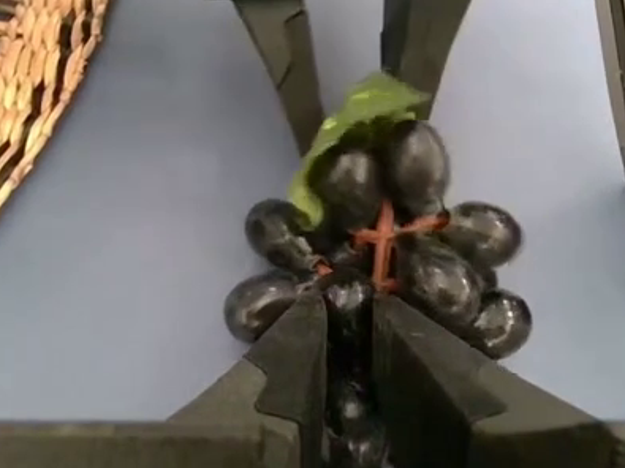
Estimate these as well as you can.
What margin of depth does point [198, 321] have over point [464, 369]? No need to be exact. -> 7 centimetres farther.
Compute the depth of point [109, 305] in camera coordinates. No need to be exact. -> It's about 14 centimetres away.
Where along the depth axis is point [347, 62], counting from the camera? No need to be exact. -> 18 centimetres from the camera.
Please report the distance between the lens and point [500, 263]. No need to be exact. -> Around 13 centimetres.
